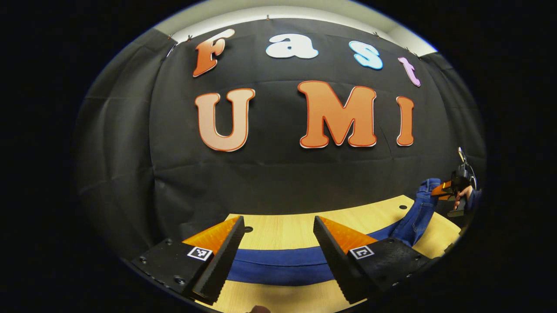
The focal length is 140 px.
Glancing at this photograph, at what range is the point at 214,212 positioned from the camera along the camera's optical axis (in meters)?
0.68

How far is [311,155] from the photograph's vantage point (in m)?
0.58

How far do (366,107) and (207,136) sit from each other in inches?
28.79

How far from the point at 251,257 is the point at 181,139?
25.82 inches

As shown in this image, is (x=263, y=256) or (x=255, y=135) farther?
(x=255, y=135)

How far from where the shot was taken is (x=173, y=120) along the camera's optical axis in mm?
525

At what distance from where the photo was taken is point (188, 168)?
58.9 centimetres

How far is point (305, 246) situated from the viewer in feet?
1.42

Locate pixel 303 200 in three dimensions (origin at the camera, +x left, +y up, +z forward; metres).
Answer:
(-0.128, -0.235, 0.667)

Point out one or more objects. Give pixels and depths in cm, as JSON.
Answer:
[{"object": "wooden table", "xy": [370, 217], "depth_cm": 57.1}]

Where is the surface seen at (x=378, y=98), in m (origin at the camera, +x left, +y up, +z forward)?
(-0.475, 0.324, 0.471)

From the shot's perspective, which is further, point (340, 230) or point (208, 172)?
point (208, 172)

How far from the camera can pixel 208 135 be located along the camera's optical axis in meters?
0.57

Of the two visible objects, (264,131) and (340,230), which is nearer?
(340,230)

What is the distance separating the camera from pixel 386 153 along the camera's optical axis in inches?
21.67

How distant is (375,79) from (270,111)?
568 millimetres

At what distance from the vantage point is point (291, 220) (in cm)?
65.8

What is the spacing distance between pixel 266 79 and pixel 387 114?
58.8 cm
